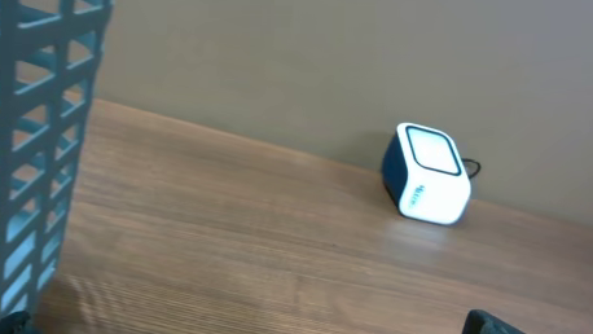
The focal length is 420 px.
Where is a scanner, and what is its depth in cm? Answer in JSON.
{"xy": [431, 174], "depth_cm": 52.7}
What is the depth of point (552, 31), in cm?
55.5
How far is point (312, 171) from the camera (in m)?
0.586
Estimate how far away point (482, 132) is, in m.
0.631
